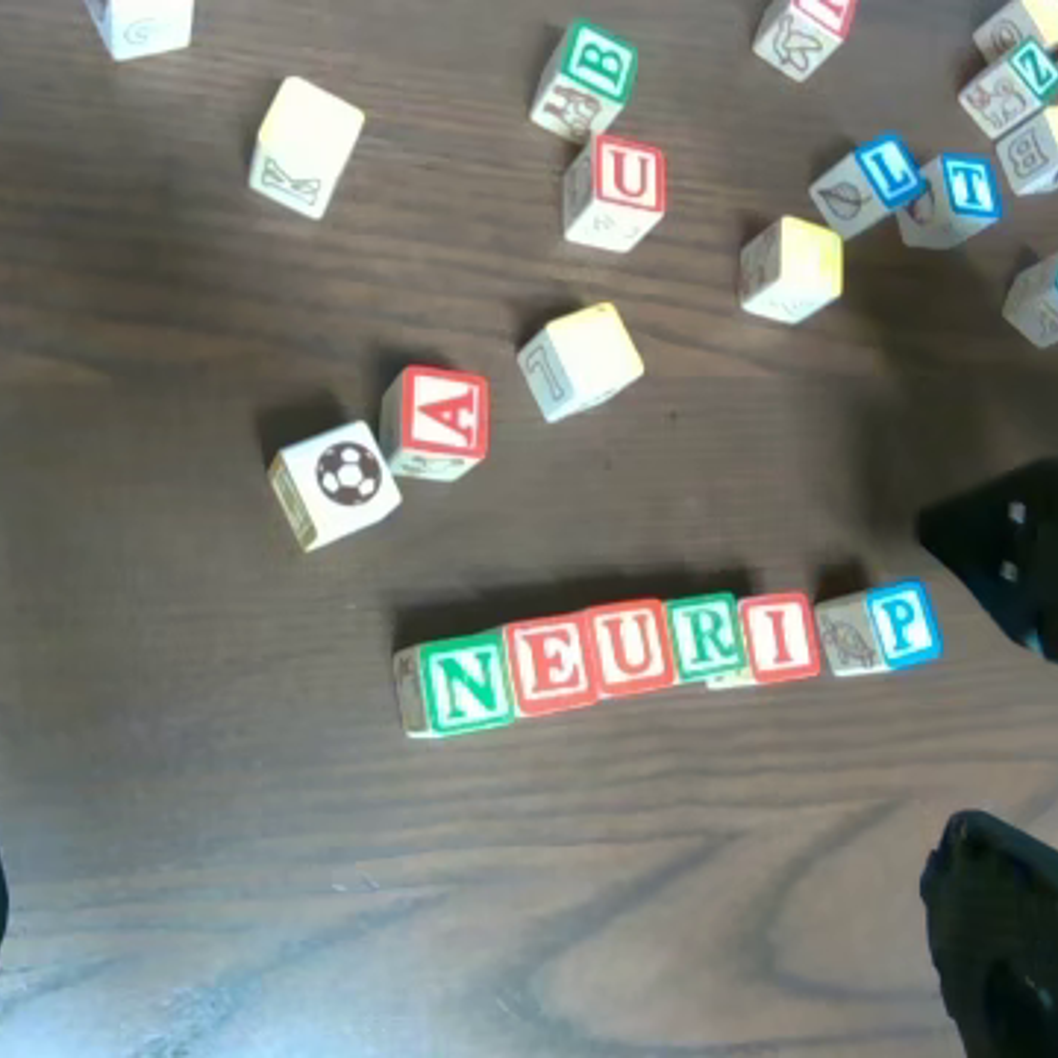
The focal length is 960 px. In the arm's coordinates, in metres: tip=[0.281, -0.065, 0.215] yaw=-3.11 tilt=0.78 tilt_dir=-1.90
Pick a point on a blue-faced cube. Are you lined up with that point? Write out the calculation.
Blue-faced cube: at (956, 210)
Spot straight below the gripper: (213, 808)
Gap right in the image ≈ 0.300 m
Gap up in the image ≈ 0.259 m
Image right, in the arm's axes = (cos(yaw), sin(yaw)) = (cos(-3.11), sin(-3.11)) = (-1.000, -0.032)
Image up, in the arm's axes = (-sin(yaw), cos(yaw)) = (0.032, -1.000)
Move = gap right × image right + gap up × image up = 0.300 × (-1.000, -0.032) + 0.259 × (0.032, -1.000) = (-0.292, -0.269) m
Goal = tip + move = (0.281, -0.065) + (-0.292, -0.269) = (-0.011, -0.334) m
Distance to move = √((-0.292)² + (-0.269)²) = 0.397 m
Lined up (within 0.02 m)? 0.397 ≥ 0.02, so no
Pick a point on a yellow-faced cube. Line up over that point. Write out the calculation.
Yellow-faced cube: at (792, 254)
Spot straight below the gripper: (213, 808)
Gap right in the image ≈ 0.208 m
Gap up in the image ≈ 0.218 m
Image right, in the arm's axes = (cos(yaw), sin(yaw)) = (cos(-3.11), sin(-3.11)) = (-1.000, -0.032)
Image up, in the arm's axes = (-sin(yaw), cos(yaw)) = (0.032, -1.000)
Move = gap right × image right + gap up × image up = 0.208 × (-1.000, -0.032) + 0.218 × (0.032, -1.000) = (-0.201, -0.225) m
Goal = tip + move = (0.281, -0.065) + (-0.201, -0.225) = (0.080, -0.290) m
Distance to move = √((-0.201)² + (-0.225)²) = 0.302 m
Already lined up (within 0.02 m)? 0.302 ≥ 0.02, so no
